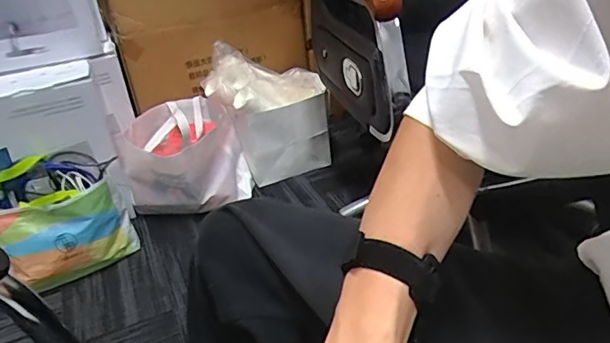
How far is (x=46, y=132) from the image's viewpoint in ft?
4.463

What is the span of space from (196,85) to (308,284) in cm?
132.0

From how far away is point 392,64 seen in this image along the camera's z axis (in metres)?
0.890

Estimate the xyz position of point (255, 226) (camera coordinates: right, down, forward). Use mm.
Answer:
(-49, 54, 488)

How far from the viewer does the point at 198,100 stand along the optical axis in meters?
1.447

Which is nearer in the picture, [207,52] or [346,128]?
[207,52]

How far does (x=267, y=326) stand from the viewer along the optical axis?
46.4 cm

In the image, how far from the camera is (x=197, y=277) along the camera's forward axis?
49.4cm

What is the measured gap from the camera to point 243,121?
1446 mm

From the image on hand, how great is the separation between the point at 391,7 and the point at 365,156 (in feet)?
2.838

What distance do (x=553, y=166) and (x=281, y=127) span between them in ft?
3.984

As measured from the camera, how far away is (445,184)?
0.352 metres

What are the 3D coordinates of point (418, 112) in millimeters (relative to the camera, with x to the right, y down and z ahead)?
(91, -47, 401)

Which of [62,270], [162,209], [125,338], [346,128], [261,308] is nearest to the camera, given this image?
[261,308]

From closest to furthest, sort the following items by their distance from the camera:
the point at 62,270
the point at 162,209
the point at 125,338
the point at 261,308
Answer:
the point at 261,308
the point at 125,338
the point at 62,270
the point at 162,209

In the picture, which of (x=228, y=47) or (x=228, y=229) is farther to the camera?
(x=228, y=47)

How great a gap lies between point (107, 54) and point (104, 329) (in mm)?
760

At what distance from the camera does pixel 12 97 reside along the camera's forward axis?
1166 mm

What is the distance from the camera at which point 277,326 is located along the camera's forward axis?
0.465 meters

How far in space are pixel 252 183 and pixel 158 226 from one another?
0.310m

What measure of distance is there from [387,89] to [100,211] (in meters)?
0.774

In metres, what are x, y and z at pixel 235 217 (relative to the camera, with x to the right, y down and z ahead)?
(-0.069, 0.046, 0.492)

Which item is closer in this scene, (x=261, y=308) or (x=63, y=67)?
(x=261, y=308)
